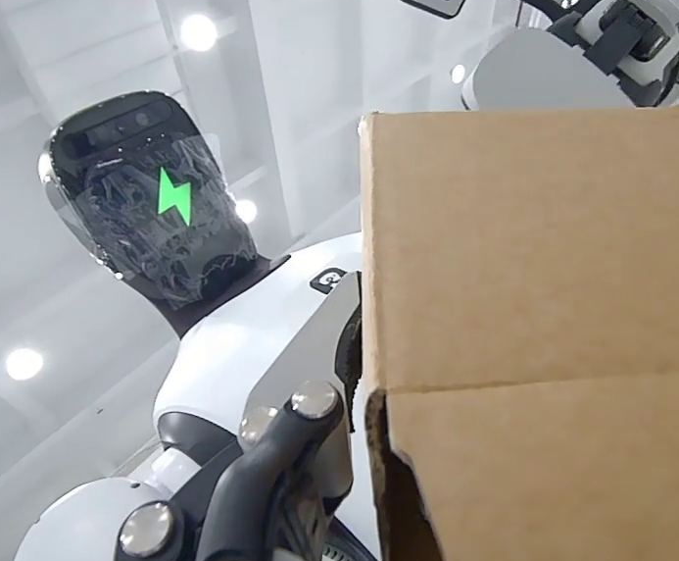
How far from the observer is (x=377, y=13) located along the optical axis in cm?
435.7

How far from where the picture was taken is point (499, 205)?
0.079 metres

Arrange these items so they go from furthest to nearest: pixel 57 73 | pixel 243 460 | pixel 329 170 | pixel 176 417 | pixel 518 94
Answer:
pixel 329 170
pixel 57 73
pixel 176 417
pixel 518 94
pixel 243 460

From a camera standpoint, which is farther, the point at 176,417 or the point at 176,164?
the point at 176,164

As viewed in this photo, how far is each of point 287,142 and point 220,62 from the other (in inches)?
30.91

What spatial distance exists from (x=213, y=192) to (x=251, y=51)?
3.752m

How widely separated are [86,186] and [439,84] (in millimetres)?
5441

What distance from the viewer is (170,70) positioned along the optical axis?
12.090 feet

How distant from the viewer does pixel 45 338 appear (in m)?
3.898

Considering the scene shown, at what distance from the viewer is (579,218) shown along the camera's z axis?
74mm

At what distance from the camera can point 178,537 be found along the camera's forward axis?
7.6cm

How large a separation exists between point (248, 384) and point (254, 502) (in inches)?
12.35

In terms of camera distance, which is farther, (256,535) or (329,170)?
(329,170)

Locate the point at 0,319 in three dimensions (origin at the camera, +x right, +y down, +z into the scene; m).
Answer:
(-2.397, 0.282, 3.649)

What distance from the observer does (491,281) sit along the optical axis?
6.7 centimetres

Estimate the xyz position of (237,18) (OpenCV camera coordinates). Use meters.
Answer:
(-0.797, -1.993, 3.736)

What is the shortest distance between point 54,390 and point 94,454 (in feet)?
2.454

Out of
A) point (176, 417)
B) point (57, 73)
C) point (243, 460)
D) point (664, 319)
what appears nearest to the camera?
point (664, 319)

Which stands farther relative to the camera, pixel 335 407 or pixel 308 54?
pixel 308 54

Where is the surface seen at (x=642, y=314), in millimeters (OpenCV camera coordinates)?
(40, 5, 58)

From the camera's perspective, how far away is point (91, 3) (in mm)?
3220

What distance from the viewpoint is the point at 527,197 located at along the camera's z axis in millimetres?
79

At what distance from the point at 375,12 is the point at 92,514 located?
4.792 meters
